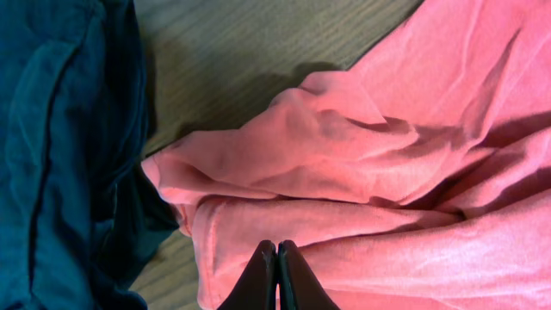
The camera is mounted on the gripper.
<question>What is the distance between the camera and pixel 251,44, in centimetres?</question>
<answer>21.4</answer>
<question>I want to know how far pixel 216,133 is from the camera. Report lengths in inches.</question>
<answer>7.1</answer>
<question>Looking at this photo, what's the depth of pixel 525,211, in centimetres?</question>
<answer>16.3</answer>
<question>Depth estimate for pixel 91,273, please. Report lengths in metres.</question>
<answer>0.145</answer>
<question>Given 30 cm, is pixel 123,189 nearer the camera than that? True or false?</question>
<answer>True</answer>
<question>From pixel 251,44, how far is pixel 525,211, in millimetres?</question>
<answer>210</answer>
